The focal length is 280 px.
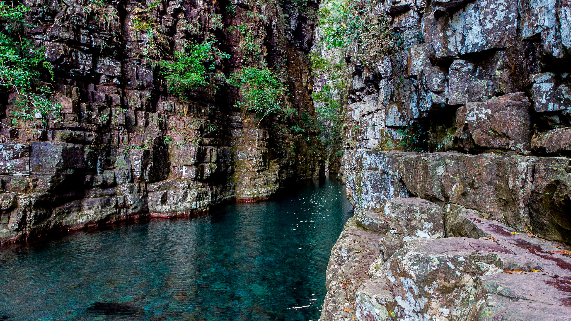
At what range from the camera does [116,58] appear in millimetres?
14664

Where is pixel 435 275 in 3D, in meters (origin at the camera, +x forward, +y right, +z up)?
(2.50, 1.34, -1.03)

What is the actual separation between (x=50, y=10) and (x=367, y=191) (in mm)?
15956

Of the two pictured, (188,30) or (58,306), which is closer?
(58,306)

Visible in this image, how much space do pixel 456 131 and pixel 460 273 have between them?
2.83m

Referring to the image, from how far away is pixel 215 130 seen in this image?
17797 millimetres

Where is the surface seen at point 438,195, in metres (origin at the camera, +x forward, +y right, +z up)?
(4.38, 2.38, -0.55)

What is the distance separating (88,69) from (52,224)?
7.36 metres

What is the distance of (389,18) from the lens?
10.9 m

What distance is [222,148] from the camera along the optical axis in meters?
18.2

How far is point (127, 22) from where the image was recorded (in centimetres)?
1561

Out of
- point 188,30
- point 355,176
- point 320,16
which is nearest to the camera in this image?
point 355,176

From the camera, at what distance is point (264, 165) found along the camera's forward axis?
799 inches

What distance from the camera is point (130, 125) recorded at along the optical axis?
47.5 feet

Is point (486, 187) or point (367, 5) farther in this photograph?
point (367, 5)

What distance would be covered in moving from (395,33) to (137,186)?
519 inches

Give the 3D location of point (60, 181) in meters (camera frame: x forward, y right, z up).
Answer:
(11.30, -9.05, -0.85)

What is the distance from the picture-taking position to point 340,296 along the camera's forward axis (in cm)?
409

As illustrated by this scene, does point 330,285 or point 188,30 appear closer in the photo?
point 330,285

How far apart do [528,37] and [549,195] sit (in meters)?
1.96

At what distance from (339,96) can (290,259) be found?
25.3m

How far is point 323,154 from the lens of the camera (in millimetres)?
34031

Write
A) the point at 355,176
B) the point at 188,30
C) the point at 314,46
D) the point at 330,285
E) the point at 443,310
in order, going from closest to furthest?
the point at 443,310 < the point at 330,285 < the point at 355,176 < the point at 188,30 < the point at 314,46
